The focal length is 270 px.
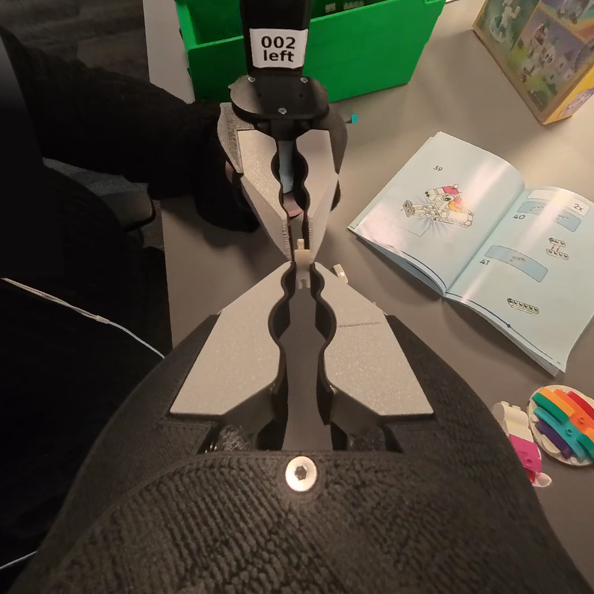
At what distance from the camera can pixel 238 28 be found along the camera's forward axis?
0.393 m

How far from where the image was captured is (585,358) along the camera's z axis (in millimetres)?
250

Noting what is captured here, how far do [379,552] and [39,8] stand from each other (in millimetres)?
3066

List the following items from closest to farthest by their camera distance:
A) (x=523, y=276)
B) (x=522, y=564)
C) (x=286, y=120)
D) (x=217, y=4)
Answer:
1. (x=522, y=564)
2. (x=286, y=120)
3. (x=523, y=276)
4. (x=217, y=4)

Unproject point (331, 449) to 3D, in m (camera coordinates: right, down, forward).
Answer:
(0.032, 0.139, 0.247)

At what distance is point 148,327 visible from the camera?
316mm

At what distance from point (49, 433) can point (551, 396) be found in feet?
1.409

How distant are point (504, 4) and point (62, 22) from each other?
102.46 inches

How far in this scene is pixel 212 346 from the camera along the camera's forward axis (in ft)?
0.277

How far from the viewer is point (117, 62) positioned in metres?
1.549

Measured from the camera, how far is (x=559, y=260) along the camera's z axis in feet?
0.839

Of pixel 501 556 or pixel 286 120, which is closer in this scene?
pixel 501 556

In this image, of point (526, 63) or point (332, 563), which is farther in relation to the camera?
point (526, 63)

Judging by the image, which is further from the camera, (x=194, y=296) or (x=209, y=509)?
(x=194, y=296)

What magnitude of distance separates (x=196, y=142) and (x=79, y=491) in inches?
11.73

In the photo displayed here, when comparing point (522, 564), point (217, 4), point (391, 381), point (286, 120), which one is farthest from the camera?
point (217, 4)

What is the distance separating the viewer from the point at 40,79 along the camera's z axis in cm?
27.2

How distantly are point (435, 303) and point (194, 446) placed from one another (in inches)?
10.75

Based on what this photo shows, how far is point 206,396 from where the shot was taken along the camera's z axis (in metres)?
0.070

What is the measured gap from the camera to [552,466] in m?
0.230

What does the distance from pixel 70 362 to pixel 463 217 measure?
395 mm

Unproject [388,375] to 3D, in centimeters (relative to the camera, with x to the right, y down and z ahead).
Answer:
(2.5, 2.1, 7.4)

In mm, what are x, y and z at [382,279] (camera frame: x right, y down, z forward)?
(93, -19, 286)
